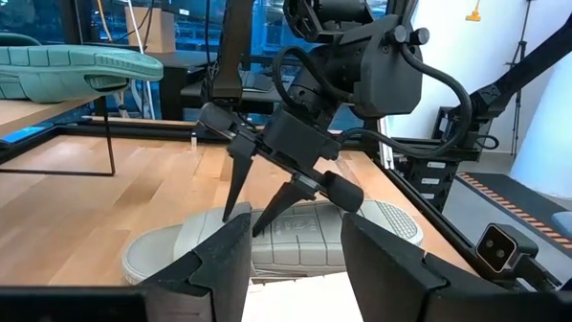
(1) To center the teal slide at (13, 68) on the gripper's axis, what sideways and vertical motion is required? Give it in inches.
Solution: 11.7 inches left and 2.0 inches up
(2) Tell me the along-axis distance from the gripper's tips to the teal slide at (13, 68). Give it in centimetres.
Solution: about 26.6 centimetres
